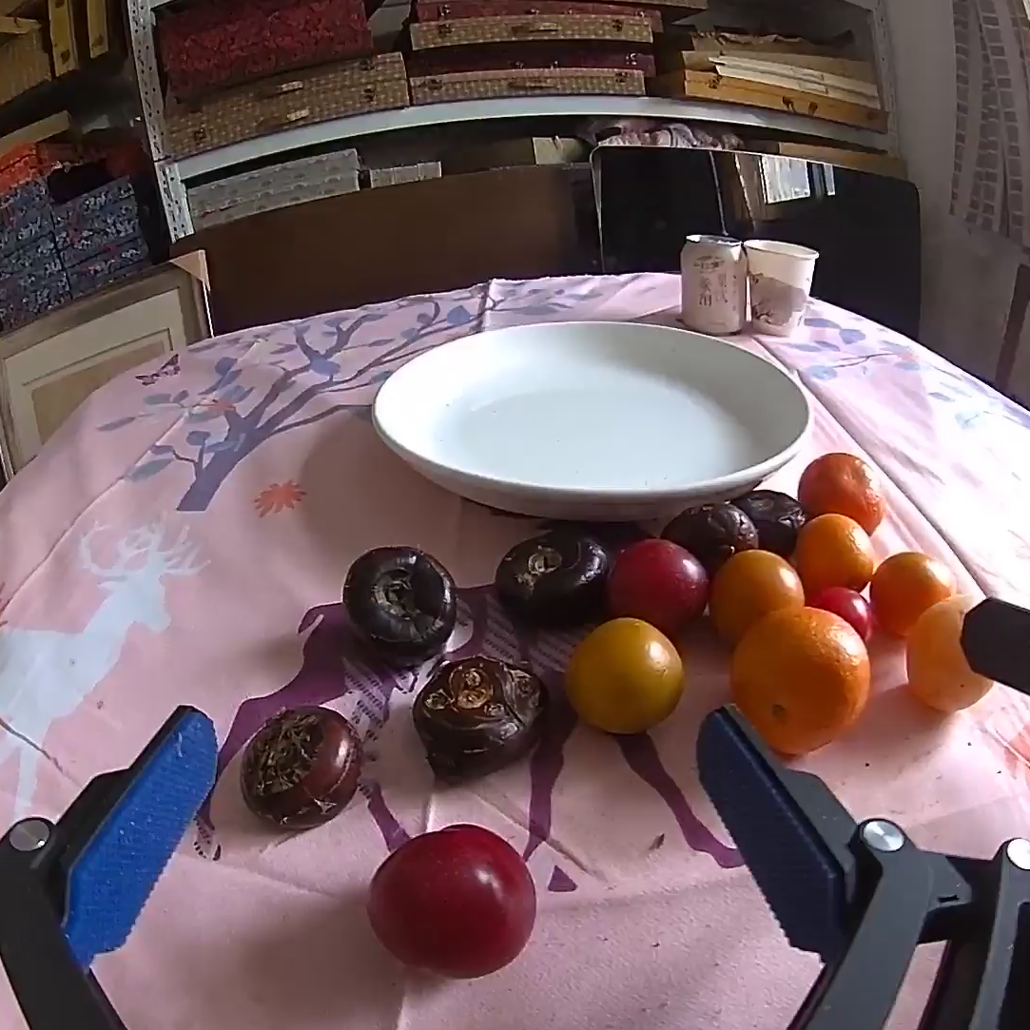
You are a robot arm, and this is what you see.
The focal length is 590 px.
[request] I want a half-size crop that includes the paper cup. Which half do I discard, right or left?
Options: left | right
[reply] left
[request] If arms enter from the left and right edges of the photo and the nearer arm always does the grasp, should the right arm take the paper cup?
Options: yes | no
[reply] yes
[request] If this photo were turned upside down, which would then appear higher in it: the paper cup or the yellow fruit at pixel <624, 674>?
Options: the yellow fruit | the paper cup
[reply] the yellow fruit
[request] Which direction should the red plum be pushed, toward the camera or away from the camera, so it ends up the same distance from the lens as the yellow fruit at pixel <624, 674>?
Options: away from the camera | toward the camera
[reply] away from the camera
